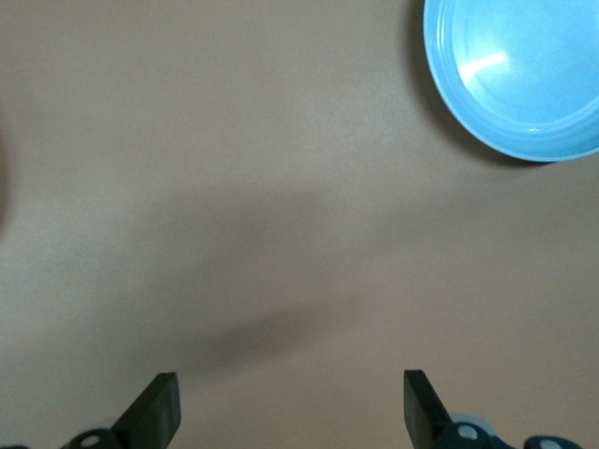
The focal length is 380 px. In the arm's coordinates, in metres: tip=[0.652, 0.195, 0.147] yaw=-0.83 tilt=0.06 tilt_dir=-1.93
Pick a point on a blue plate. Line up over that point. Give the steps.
Blue plate: pixel (530, 73)
Where the gripper would land: (297, 280)
Error right in the picture ≈ 0.181 m
Error up in the picture ≈ 0.161 m
Picture right, in the arm's axes = (cos(yaw), sin(yaw)) = (cos(-0.83), sin(-0.83)) = (0.675, -0.738)
Picture up, in the arm's axes = (-sin(yaw), cos(yaw)) = (0.738, 0.675)
Move = error right * picture right + error up * picture up = 0.181 * (0.675, -0.738) + 0.161 * (0.738, 0.675) = (0.241, -0.025) m
New position = tip + move = (0.652, 0.195) + (0.241, -0.025) = (0.893, 0.170) m
Length of the move = sqrt(0.241^2 + (-0.025)^2) = 0.242 m
Lined up before moving (within 0.02 m)? 0.242 >= 0.02, so no
